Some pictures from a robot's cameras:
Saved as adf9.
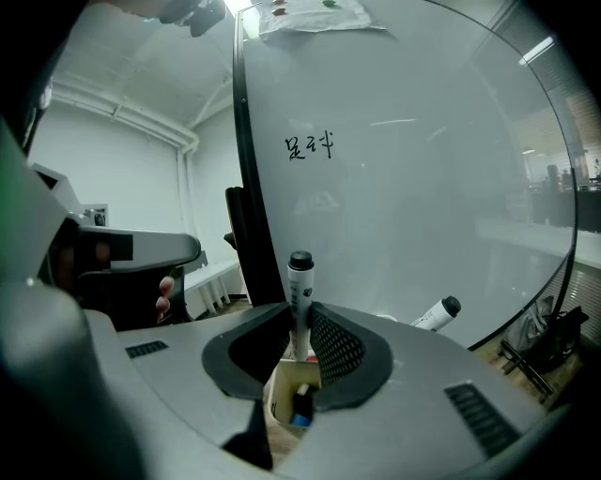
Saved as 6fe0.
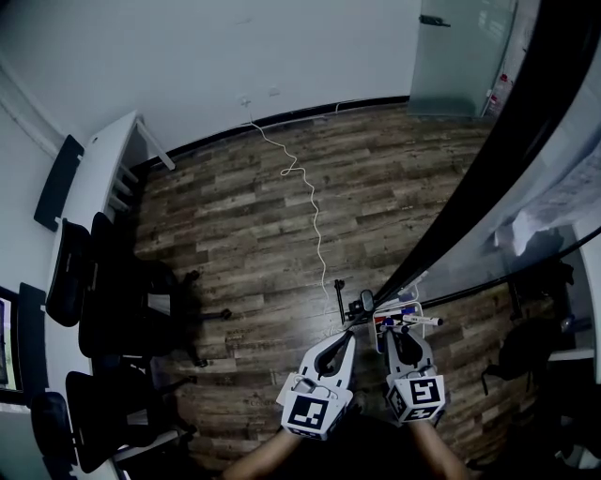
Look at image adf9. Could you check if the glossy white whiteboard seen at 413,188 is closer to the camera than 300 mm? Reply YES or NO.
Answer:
YES
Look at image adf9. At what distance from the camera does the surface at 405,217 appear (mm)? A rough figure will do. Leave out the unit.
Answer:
119
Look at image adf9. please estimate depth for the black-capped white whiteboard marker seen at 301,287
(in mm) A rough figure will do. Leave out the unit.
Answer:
94
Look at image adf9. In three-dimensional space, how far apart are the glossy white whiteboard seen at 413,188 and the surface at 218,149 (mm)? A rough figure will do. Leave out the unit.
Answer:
2766
